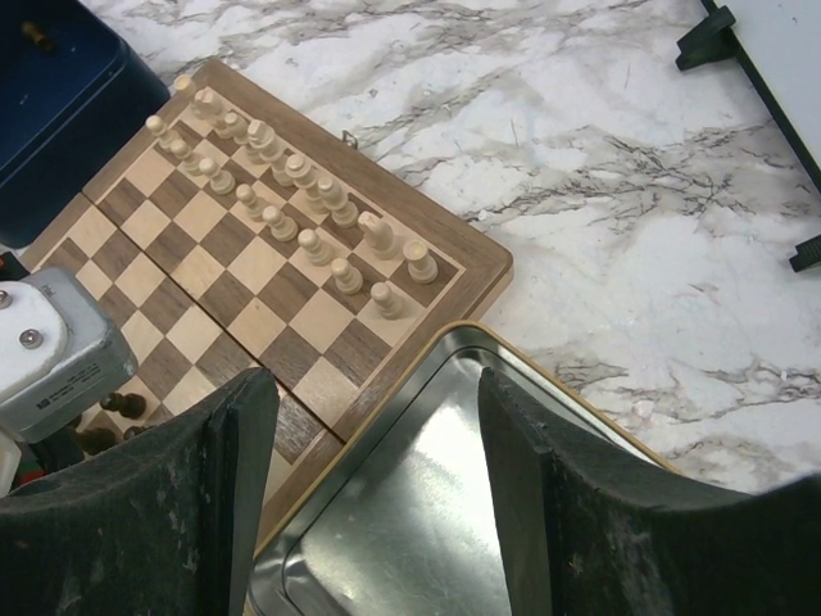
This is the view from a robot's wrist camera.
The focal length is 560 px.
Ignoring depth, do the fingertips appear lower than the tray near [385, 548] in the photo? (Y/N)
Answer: N
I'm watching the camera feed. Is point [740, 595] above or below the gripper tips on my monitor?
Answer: below
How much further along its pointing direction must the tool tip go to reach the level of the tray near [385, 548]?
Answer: 0.016m
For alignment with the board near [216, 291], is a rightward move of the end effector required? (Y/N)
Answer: N
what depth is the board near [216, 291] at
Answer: 0.358m
